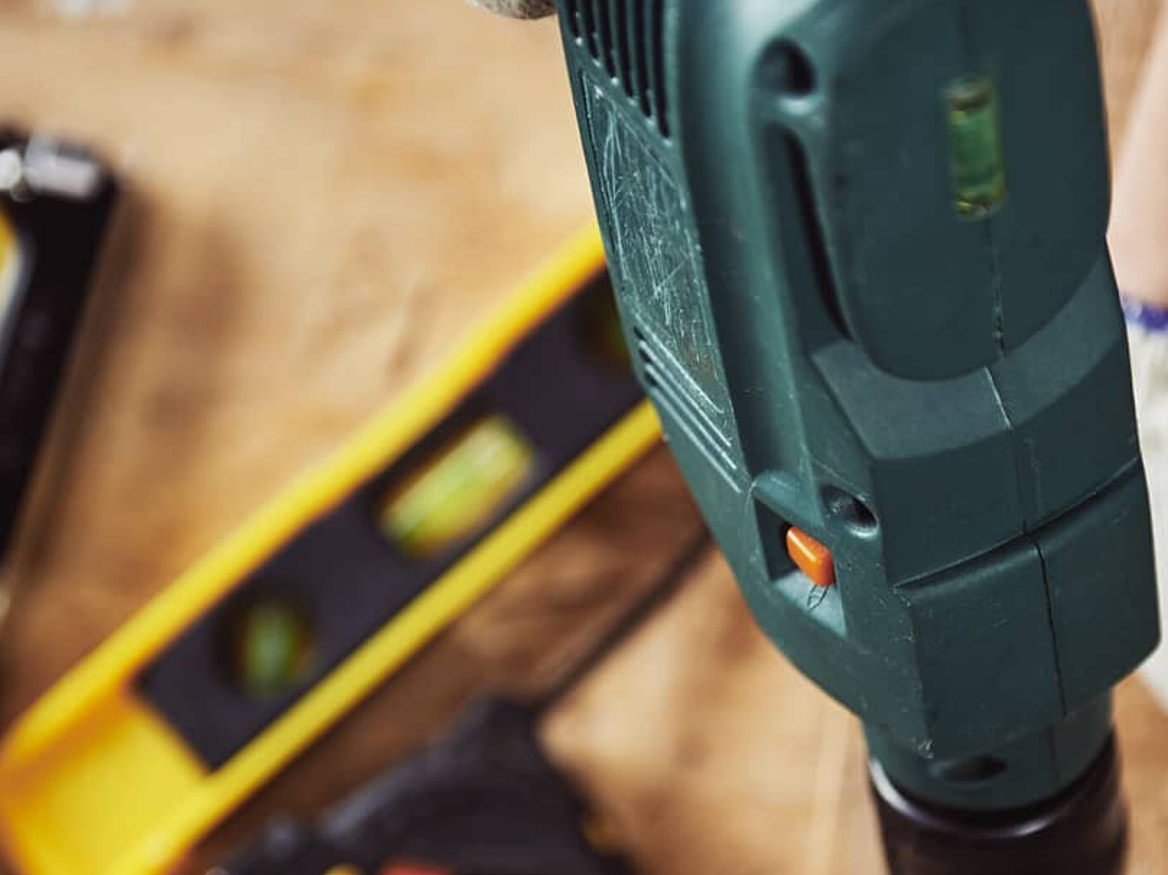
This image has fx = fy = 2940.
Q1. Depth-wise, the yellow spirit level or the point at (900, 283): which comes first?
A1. the point at (900, 283)

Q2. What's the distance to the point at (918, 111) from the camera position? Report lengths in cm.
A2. 35.0 centimetres

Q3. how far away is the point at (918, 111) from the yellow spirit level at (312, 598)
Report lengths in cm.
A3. 36.2 centimetres

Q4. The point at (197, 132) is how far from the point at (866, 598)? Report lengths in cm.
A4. 39.7 centimetres

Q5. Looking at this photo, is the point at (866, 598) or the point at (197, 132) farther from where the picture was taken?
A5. the point at (197, 132)

